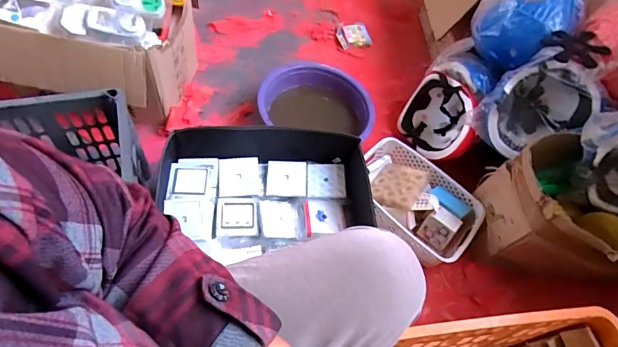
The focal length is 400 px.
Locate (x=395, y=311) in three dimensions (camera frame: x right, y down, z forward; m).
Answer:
(0.087, 0.139, 0.402)

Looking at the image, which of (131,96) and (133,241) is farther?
(131,96)

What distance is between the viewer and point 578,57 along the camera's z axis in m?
0.84

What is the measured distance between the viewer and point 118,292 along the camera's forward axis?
0.29m

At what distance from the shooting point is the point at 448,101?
104.2 centimetres

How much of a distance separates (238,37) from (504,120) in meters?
0.82

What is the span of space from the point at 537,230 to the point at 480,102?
31.5 cm

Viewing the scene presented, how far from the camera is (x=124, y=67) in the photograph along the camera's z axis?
83.6cm

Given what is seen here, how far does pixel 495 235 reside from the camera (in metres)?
0.86

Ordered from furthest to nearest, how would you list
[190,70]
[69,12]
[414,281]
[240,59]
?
[240,59] > [190,70] > [69,12] > [414,281]

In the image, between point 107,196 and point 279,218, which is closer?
point 107,196

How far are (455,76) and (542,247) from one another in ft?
1.48

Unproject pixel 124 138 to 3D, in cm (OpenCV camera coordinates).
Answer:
(-36.0, -6.9, 77.6)

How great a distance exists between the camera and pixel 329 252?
0.41 metres

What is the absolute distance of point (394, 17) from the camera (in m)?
1.43

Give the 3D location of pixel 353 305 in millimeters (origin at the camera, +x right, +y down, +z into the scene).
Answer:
(43, 130, 390)

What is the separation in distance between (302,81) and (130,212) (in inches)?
33.01

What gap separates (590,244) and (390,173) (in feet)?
1.40

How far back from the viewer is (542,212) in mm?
736

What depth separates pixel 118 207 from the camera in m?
0.29

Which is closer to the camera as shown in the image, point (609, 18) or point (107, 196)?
point (107, 196)

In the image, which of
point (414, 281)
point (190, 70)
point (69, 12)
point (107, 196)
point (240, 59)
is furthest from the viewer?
point (240, 59)

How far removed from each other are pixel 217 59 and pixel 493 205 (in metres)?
0.87
